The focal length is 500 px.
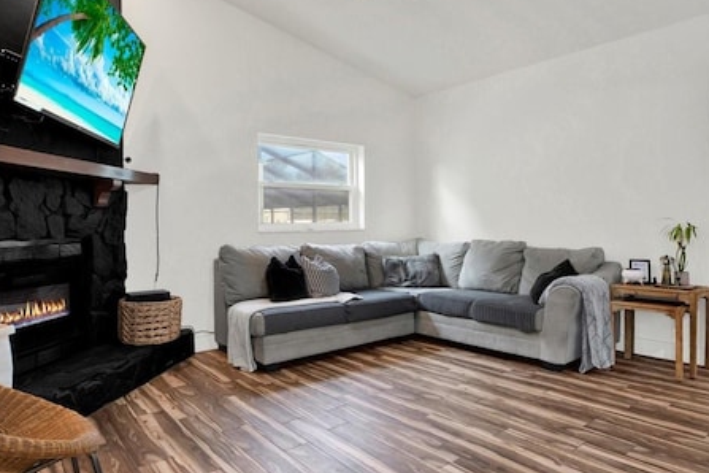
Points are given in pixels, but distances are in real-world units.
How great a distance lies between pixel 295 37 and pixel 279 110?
0.76 m

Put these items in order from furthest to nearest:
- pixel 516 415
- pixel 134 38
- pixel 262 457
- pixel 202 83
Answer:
pixel 202 83 → pixel 134 38 → pixel 516 415 → pixel 262 457

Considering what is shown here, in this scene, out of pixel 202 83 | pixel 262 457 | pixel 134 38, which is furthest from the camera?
pixel 202 83

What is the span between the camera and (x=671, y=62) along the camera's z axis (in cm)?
379

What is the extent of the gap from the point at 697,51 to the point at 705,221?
1247mm

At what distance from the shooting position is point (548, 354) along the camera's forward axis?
11.8ft

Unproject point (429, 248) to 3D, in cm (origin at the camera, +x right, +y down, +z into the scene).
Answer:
(79, 13, 532)

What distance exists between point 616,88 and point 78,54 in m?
3.94

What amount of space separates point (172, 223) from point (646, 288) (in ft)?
12.1

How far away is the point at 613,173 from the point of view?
4172 millimetres

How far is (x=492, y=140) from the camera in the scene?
511cm

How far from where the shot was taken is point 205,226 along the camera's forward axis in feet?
14.3

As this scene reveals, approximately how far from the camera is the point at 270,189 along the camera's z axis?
493 cm

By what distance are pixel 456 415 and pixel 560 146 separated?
2830mm

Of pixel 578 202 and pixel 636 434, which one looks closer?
pixel 636 434

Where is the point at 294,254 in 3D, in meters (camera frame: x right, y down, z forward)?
(-0.53, 0.16, 4.42)

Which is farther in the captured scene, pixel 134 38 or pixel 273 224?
pixel 273 224

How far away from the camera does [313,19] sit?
15.0ft

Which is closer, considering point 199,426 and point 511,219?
point 199,426

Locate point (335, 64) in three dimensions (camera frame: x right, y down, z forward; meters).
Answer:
(-0.20, -1.80, 5.28)

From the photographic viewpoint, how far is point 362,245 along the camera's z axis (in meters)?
5.09

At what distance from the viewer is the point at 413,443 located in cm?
244

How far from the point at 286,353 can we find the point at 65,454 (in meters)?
2.39
